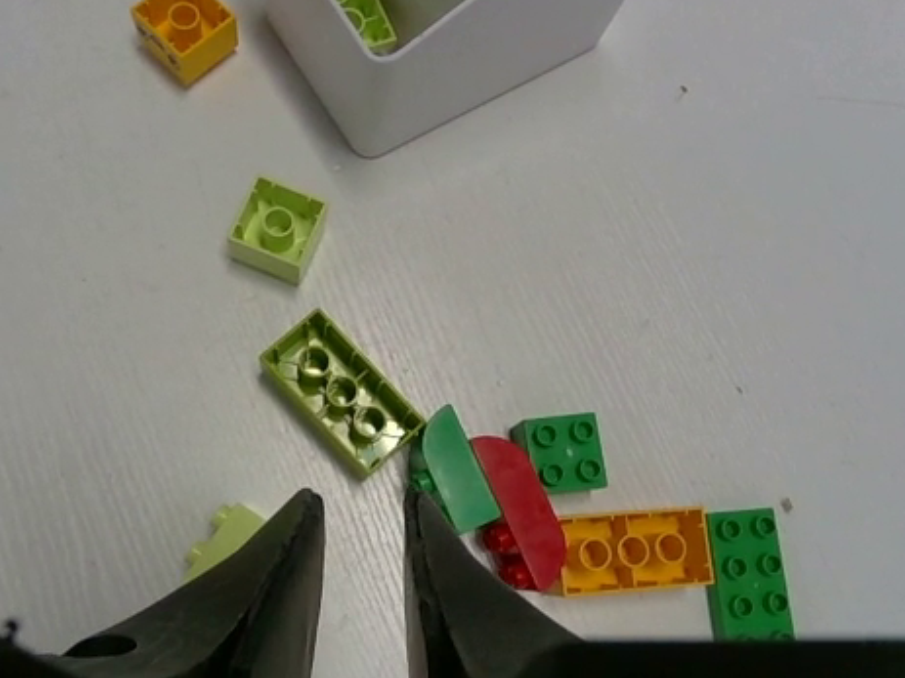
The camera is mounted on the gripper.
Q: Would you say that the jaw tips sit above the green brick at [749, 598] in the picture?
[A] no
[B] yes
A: [B] yes
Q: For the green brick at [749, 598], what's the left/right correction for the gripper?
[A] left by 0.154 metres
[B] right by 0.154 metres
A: [B] right by 0.154 metres
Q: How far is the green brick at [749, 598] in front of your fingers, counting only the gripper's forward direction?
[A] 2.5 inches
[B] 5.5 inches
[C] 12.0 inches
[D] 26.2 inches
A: [A] 2.5 inches
